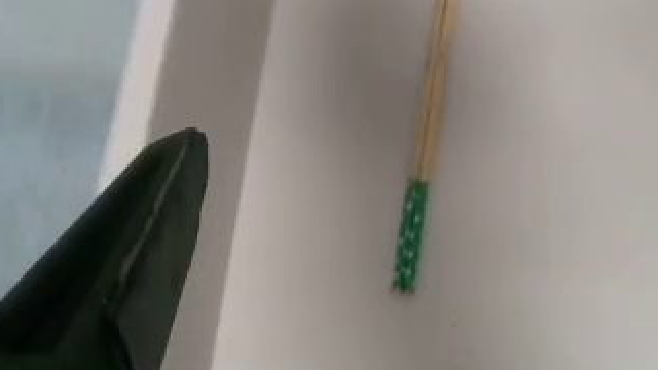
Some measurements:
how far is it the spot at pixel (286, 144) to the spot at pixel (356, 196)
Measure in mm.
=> Around 58 mm.
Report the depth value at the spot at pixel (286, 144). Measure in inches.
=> Looks like 17.7 in.
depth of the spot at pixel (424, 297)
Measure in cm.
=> 41.9 cm, roughly.
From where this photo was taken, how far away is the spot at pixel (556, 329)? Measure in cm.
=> Maybe 40.0 cm.
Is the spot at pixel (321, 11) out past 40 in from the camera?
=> no
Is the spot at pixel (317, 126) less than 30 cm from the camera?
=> no
